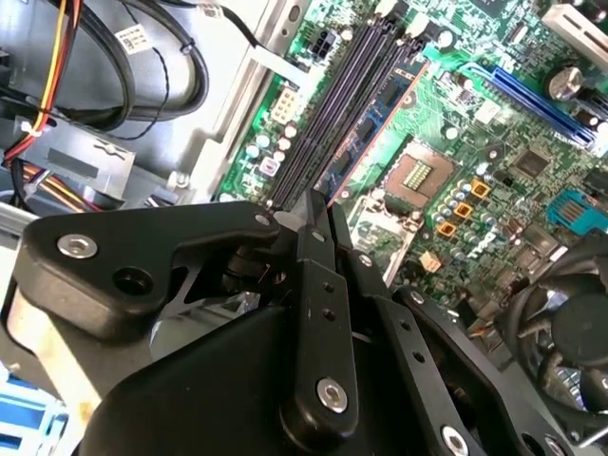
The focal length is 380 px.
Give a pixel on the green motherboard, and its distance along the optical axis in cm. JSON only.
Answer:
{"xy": [493, 161], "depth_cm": 26.2}

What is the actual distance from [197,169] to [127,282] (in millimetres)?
201

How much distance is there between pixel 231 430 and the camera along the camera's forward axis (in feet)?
0.19

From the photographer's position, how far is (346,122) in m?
0.24

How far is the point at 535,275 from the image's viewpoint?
0.30 m

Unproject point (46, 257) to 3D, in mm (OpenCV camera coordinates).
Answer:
(-44, 5, 63)

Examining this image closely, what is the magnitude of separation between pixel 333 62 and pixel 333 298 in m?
0.18

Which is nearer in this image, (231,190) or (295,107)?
(295,107)

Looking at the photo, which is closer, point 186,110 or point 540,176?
point 186,110

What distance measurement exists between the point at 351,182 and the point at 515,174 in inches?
4.68

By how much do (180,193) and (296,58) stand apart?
11.8cm

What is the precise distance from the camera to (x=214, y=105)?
24.9 cm

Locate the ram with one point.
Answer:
(380, 114)

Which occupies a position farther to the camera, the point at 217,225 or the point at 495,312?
the point at 495,312

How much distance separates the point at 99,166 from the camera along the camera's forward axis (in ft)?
0.68

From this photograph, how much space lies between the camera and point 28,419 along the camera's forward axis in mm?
145

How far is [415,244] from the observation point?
294 mm

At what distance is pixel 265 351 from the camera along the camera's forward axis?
7.4 centimetres

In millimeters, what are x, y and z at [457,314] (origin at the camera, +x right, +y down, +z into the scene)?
(134, 76, 325)
